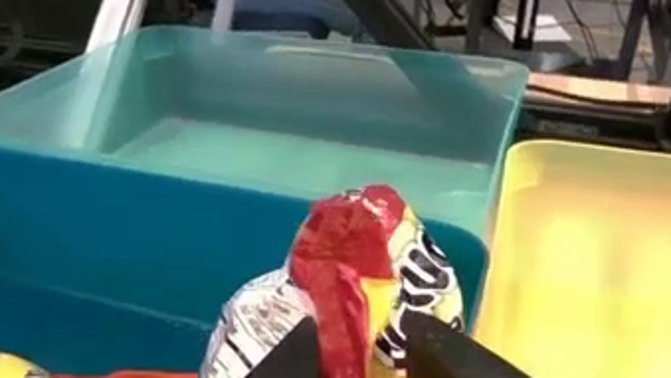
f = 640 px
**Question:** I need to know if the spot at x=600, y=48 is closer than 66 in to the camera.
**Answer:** Nope.

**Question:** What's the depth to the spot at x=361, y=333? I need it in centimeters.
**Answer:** It's roughly 9.7 cm from the lens.

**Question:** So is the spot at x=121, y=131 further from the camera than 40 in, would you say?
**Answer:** Nope.

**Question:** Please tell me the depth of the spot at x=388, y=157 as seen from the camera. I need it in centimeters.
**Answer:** It's 41.4 cm away.

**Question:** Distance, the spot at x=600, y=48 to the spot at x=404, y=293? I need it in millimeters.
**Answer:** I'd say 2668 mm.

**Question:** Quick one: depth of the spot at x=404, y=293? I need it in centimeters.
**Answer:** Roughly 10.6 cm from the viewpoint.

